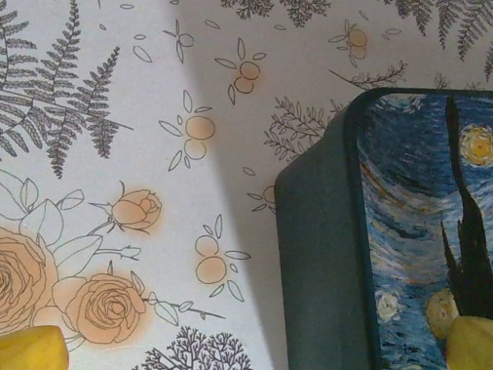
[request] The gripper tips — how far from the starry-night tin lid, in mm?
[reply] Close to 71 millimetres.
